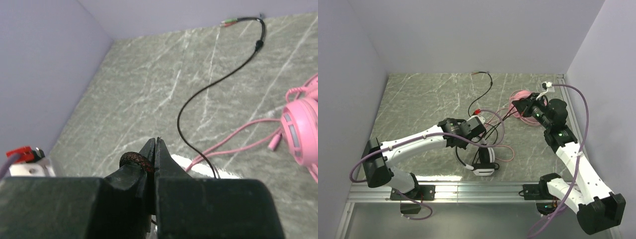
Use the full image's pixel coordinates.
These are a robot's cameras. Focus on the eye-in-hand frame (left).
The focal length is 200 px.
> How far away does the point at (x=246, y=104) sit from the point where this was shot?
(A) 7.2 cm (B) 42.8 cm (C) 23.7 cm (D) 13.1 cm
B
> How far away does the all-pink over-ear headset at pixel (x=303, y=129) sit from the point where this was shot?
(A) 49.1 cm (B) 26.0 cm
B
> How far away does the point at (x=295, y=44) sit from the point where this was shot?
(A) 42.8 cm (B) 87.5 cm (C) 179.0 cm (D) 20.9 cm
A
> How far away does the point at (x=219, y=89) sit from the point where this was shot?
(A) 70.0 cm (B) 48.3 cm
B
